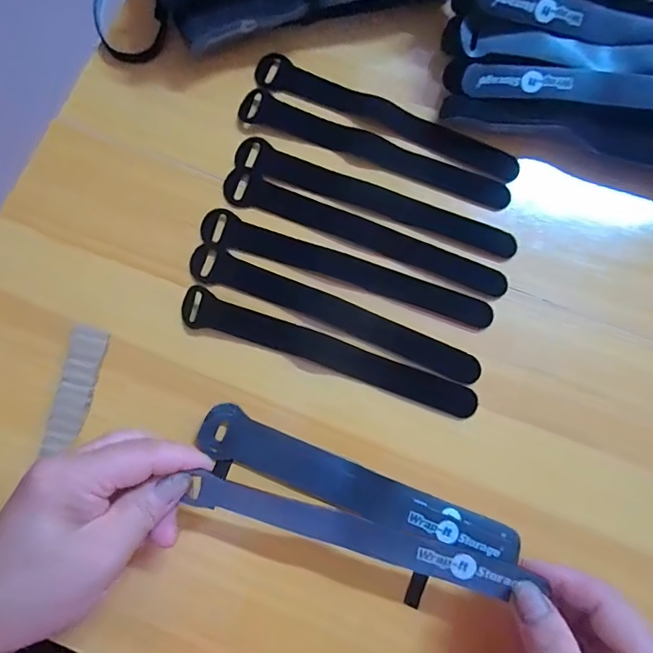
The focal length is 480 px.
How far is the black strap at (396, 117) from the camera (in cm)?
34.2
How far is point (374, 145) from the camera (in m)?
0.33
